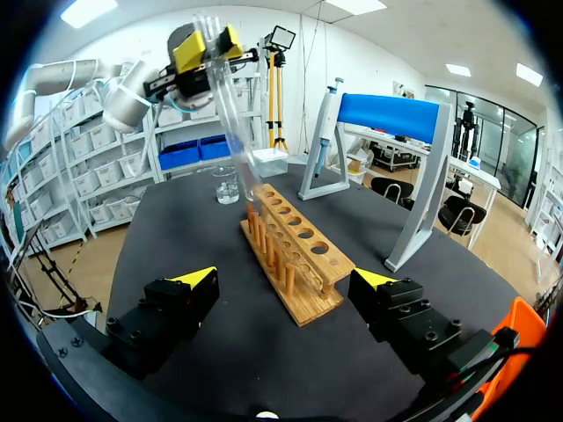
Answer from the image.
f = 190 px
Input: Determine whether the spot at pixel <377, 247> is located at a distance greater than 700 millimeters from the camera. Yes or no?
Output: no
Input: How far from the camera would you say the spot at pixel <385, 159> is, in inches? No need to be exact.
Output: 113 inches
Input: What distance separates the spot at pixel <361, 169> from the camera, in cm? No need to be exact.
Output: 228 centimeters
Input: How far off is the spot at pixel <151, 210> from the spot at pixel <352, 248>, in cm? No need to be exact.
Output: 53 centimeters
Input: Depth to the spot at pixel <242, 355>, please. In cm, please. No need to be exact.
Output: 16 centimeters
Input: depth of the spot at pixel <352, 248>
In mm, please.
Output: 317 millimeters
